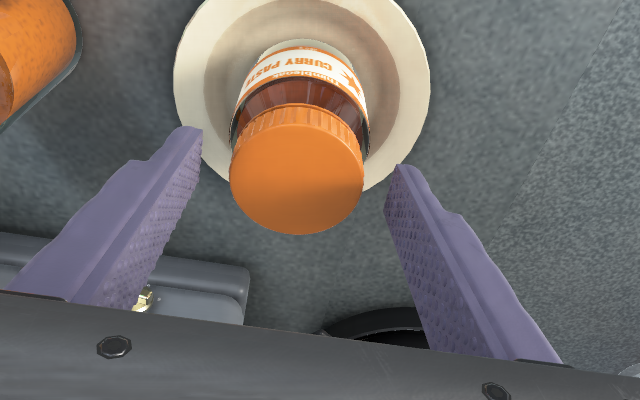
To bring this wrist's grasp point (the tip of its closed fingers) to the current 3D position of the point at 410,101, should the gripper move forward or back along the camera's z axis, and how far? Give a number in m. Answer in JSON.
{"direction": "forward", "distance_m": 0.053}

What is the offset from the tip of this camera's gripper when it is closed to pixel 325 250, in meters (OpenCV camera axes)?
(0.014, 0.049, 0.143)

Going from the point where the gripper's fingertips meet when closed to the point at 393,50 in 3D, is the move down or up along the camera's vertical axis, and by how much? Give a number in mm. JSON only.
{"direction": "up", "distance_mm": 65}

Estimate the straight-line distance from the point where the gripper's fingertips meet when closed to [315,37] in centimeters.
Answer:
8.5

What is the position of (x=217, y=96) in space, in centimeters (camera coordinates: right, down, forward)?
(-5.7, -5.8, 26.7)

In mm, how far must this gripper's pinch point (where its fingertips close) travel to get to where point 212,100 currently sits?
88

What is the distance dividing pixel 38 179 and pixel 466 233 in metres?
0.285

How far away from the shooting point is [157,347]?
70 millimetres

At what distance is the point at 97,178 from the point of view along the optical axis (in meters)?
0.315

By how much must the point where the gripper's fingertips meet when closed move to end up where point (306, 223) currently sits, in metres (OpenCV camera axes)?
(0.004, 0.023, 0.002)

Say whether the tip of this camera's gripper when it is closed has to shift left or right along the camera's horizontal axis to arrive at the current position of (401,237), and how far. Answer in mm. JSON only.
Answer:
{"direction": "right", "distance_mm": 41}

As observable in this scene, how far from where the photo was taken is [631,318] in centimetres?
39.4

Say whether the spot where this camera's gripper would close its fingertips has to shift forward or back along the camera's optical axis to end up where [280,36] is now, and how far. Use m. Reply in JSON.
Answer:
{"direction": "forward", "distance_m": 0.043}

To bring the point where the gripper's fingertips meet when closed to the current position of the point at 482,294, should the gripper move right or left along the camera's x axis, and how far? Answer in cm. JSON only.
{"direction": "right", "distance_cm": 5.1}

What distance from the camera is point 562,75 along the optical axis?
0.271 metres

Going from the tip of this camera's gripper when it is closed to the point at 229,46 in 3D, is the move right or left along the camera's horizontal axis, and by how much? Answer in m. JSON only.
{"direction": "left", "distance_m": 0.038}

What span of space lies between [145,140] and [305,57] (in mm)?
130

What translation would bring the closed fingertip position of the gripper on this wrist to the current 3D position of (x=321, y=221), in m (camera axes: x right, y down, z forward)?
(0.011, 0.022, 0.001)

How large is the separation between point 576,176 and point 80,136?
1.042 feet

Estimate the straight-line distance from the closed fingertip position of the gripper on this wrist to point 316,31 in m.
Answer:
0.087
